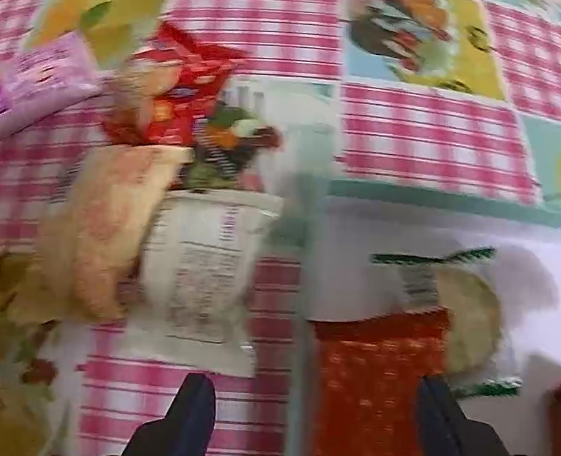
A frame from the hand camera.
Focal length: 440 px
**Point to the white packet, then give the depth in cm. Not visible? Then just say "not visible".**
(200, 280), 19.0 centimeters

